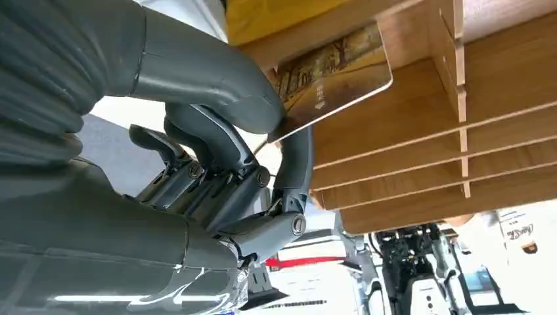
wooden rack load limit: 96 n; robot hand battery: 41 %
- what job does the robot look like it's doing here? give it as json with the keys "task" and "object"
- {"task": "putting into or taking out of a wooden rack", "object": "card"}
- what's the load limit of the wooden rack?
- the wooden rack's load limit is 96 n.
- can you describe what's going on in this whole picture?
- a dark robot hand is pinching a shiny, golden-brown printed card next to a wooden rack with several compartments. the view is tilted, and there's some black and white machinery in the bright background.
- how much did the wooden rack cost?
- can't tell from the photo
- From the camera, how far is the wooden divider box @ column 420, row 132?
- roughly 16.4 cm
